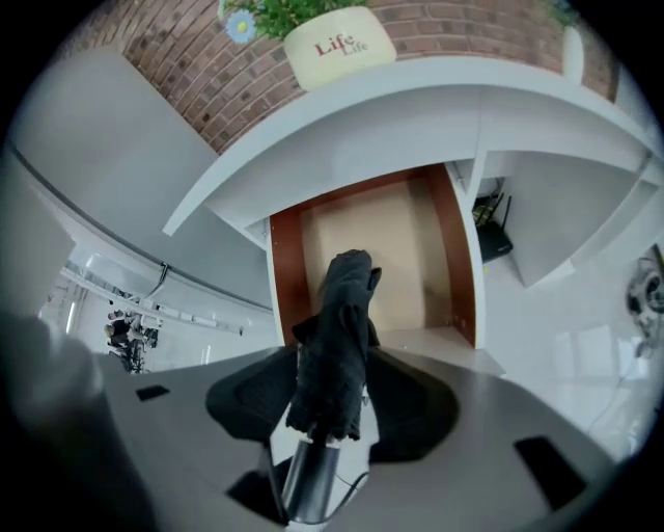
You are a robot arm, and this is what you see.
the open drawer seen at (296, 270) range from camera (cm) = 30.4
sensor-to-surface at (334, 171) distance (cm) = 13.6
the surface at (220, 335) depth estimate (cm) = 102.0
